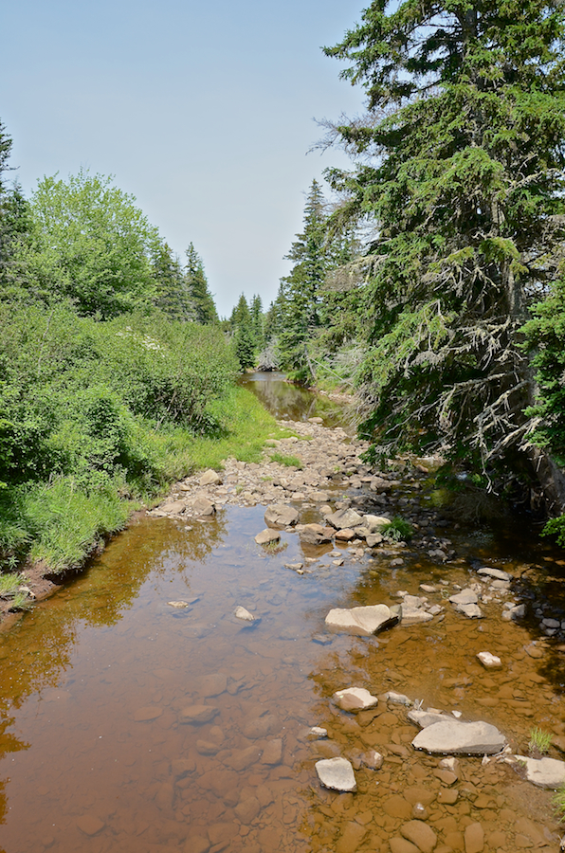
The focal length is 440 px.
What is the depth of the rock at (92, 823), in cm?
396.5
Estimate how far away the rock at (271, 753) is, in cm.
473.0
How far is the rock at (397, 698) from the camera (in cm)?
548.4
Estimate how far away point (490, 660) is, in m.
6.121
